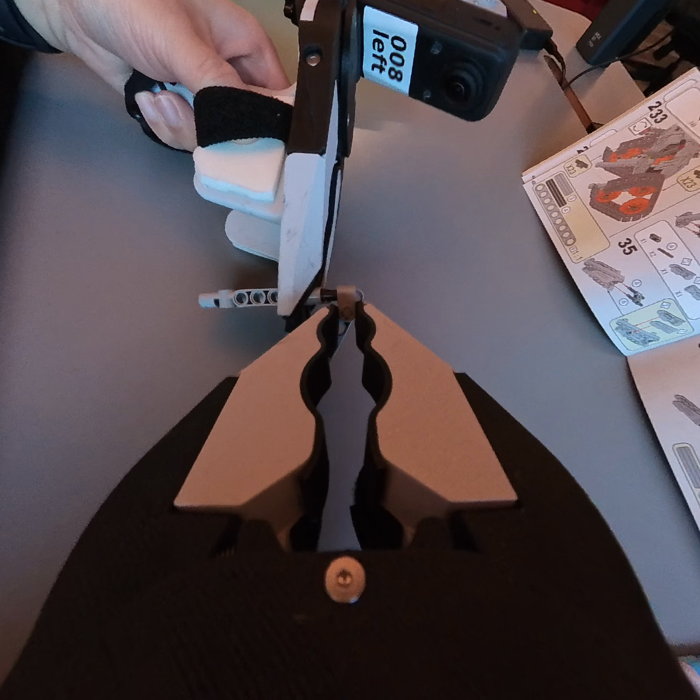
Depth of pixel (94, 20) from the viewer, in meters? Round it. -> ~0.15 m
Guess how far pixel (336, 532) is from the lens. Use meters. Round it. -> ~0.16 m
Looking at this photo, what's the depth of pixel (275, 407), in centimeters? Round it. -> ~9 cm
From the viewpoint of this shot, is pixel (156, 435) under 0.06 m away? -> No
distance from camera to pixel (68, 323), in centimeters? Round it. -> ~16 cm
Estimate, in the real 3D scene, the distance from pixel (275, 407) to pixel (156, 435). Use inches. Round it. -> ~4 in
